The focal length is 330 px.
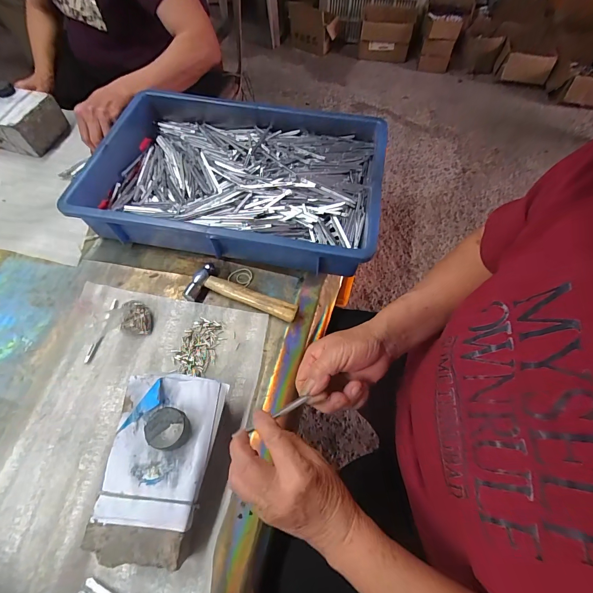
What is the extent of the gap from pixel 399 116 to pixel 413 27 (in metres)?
0.392

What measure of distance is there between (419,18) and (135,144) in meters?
1.476

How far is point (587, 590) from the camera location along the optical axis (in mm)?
171

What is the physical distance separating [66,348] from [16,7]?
1492 millimetres

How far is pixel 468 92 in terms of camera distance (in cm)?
139.1

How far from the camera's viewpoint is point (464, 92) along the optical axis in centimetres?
139.4

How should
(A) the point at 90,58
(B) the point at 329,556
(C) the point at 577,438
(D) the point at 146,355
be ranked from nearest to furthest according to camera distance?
(C) the point at 577,438
(B) the point at 329,556
(D) the point at 146,355
(A) the point at 90,58

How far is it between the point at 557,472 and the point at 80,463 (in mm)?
419

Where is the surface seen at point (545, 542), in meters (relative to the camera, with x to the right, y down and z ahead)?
(0.146, 0.144, 0.191)

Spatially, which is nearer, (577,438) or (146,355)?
(577,438)

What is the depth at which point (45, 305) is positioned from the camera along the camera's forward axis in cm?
45.2

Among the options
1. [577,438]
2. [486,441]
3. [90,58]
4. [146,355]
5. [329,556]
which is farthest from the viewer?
[90,58]

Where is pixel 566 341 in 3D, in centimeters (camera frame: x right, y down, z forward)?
(16.7, 2.8, 20.2)

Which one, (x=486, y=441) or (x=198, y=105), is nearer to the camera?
(x=486, y=441)

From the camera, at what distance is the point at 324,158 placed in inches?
20.21

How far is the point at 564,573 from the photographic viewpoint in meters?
0.182

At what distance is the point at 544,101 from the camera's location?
4.352 feet

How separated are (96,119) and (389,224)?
0.909 m

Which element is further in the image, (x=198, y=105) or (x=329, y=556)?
(x=198, y=105)

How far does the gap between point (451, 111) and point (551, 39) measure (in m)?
0.455

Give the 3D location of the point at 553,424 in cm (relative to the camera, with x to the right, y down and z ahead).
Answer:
(15.8, 7.9, 20.1)

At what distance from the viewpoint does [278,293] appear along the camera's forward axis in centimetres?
46.3

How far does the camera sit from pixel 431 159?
1.283 m
